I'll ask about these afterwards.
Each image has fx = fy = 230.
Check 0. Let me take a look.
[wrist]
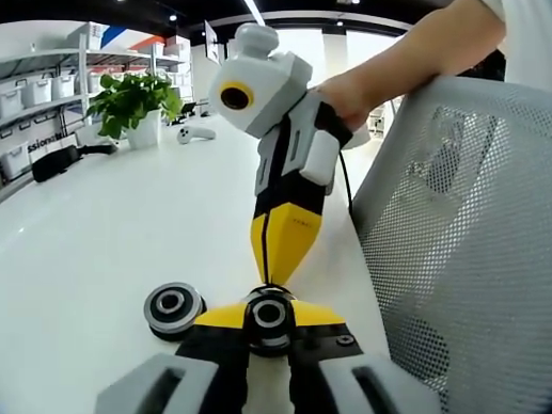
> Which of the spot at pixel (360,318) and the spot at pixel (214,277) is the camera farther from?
spot at pixel (214,277)
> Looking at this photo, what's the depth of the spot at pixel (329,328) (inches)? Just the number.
3.3
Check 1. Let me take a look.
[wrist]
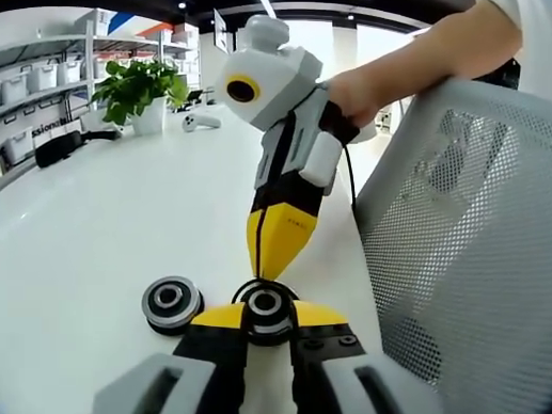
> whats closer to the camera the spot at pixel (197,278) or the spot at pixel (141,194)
spot at pixel (197,278)
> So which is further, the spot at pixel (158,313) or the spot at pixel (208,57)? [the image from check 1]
spot at pixel (208,57)
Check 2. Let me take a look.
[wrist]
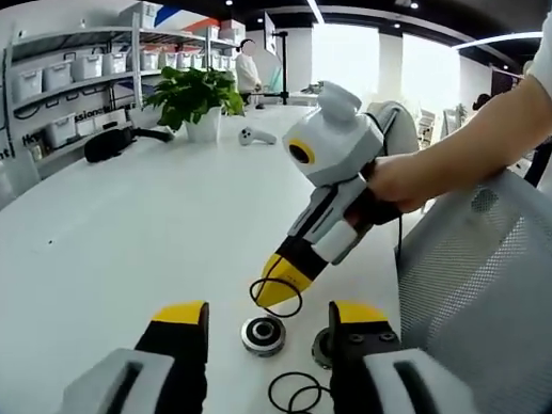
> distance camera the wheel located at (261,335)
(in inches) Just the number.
7.1
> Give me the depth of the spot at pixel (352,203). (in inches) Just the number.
6.5
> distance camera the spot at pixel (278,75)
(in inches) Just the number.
81.3
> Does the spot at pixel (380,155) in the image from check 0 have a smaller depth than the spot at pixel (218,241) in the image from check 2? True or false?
true
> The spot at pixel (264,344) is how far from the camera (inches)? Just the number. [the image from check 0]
4.3
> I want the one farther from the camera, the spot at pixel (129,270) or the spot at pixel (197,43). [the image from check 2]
spot at pixel (197,43)
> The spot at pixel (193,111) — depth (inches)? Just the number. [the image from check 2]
27.1
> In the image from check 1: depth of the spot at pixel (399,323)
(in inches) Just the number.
5.6
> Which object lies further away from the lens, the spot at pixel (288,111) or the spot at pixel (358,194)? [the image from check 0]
spot at pixel (358,194)
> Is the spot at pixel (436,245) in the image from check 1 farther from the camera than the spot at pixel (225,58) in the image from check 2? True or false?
false
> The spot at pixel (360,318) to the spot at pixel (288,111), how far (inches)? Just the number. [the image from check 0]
6.4
